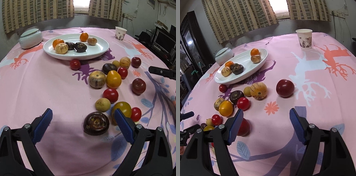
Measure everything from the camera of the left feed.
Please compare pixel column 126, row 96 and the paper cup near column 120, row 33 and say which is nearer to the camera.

It looks like pixel column 126, row 96 is nearer.

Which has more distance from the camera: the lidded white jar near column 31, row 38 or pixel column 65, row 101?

Probably the lidded white jar near column 31, row 38.

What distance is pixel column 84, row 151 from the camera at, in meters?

The depth is 0.105 m.

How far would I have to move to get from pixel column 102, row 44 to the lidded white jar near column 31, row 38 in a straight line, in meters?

It comes to 0.342 m.

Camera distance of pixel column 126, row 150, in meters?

0.106 m or so.

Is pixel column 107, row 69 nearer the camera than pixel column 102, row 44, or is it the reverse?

Pixel column 107, row 69, it seems.

